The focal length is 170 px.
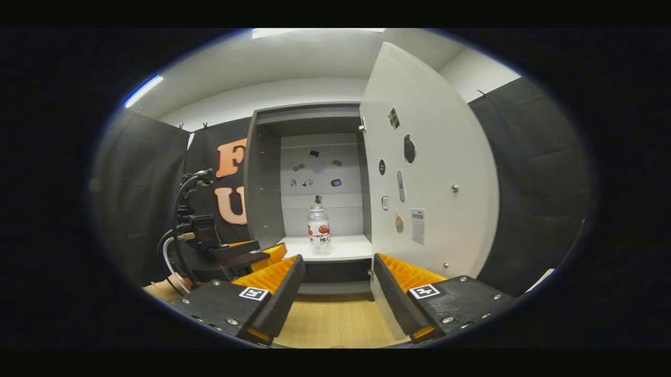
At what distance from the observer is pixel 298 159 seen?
2.012 feet

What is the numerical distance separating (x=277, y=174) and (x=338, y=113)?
12.61 inches

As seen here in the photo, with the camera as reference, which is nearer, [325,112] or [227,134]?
[325,112]

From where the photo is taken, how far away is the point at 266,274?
3.81 inches

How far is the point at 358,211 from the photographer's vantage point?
23.95 inches

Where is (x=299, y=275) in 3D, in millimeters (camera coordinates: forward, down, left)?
(124, 81, 32)

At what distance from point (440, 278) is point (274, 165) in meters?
0.57

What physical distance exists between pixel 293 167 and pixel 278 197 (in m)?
0.14

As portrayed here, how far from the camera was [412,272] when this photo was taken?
9.8cm

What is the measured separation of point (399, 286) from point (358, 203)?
530 millimetres

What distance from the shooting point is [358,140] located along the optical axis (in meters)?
0.60

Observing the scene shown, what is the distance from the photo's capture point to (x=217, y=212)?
0.73 m

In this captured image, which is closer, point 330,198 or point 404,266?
point 404,266

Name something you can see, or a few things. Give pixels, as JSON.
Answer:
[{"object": "door", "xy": [430, 178]}, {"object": "bottle", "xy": [318, 230]}, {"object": "wooden tabletop", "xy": [335, 319]}]

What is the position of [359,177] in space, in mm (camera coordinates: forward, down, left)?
(615, -65, -85)

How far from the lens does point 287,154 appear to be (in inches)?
24.12

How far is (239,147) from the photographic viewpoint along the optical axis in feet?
2.51

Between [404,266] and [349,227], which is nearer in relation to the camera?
[404,266]
